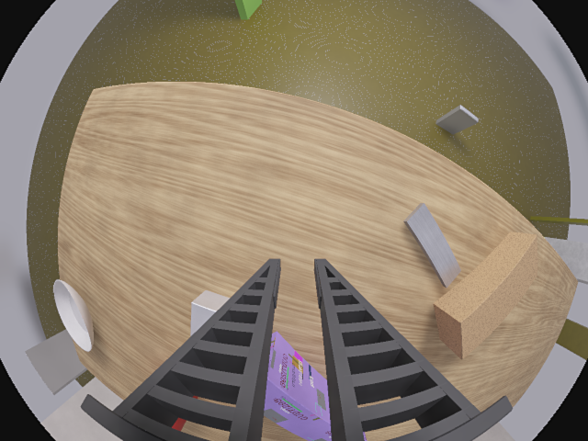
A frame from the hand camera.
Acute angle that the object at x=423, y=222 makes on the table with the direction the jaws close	49 degrees
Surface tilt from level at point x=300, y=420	0 degrees
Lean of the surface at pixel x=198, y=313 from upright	90 degrees
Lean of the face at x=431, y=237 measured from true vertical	90 degrees
